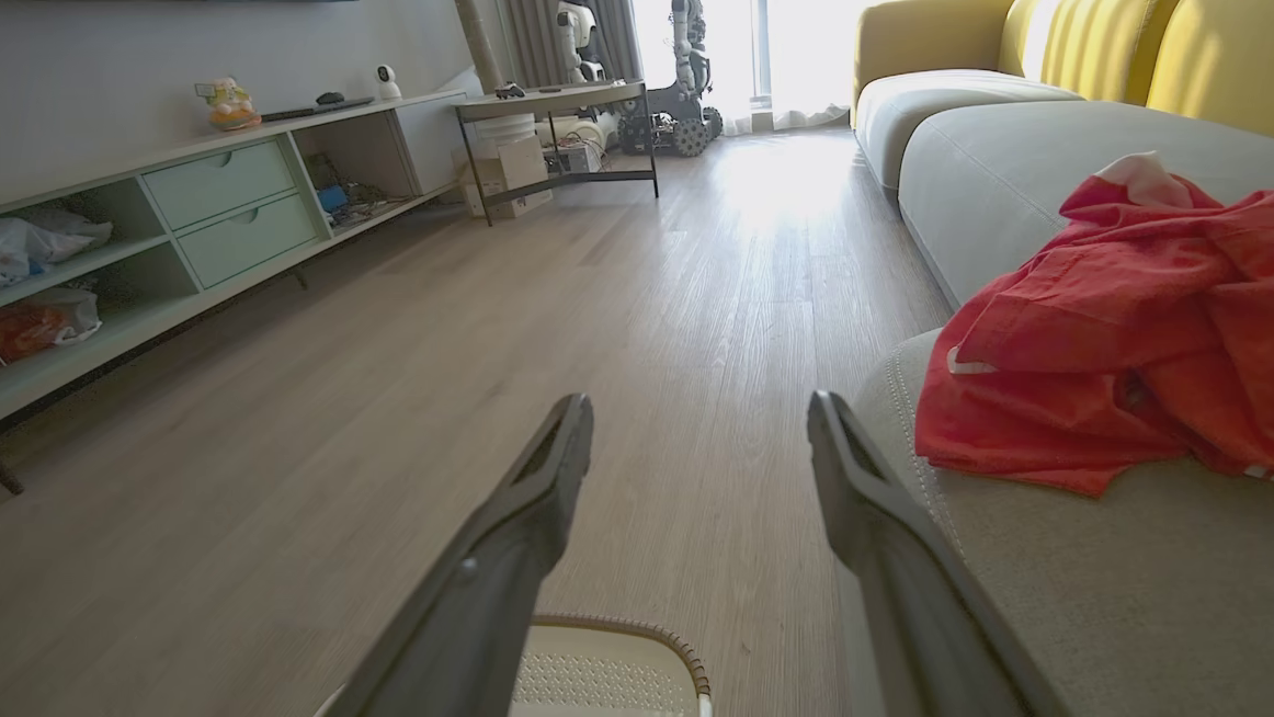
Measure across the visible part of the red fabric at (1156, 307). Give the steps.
Actual size ≈ 15.2 cm
Edges: (1156, 188), (1156, 459)
Size in the image = 459 - 188 = 271 px
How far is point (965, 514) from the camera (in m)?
0.314
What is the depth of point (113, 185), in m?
1.189
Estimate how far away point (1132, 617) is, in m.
0.238
